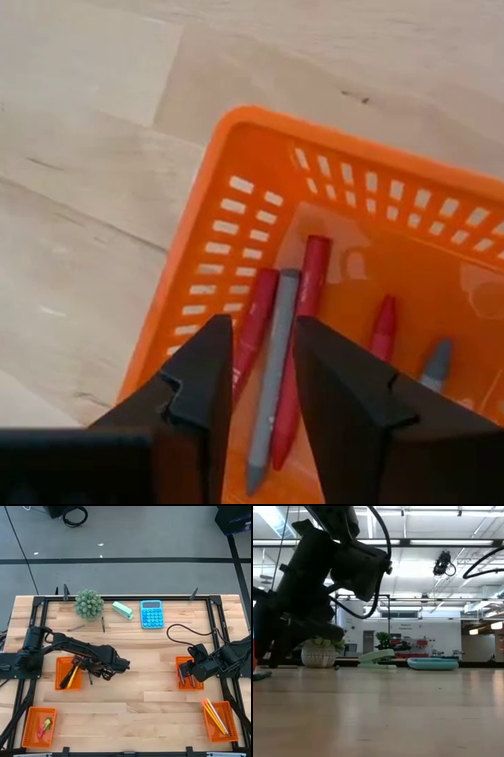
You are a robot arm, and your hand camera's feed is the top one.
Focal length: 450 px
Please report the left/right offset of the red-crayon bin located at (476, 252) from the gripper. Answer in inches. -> Right by 2.8 in.
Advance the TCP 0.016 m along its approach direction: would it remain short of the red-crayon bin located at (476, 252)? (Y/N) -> Y.
